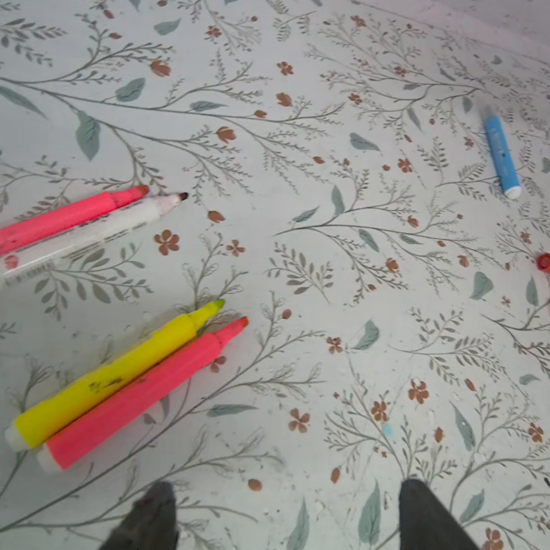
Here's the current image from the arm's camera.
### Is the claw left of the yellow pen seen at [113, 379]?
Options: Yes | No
No

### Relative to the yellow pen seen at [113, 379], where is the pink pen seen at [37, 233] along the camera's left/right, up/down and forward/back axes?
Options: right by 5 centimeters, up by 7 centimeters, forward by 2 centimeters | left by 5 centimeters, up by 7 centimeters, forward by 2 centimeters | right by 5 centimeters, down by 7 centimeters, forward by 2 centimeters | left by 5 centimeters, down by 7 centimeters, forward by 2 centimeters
left by 5 centimeters, up by 7 centimeters, forward by 2 centimeters

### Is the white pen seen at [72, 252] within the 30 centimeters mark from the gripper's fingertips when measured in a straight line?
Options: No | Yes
Yes

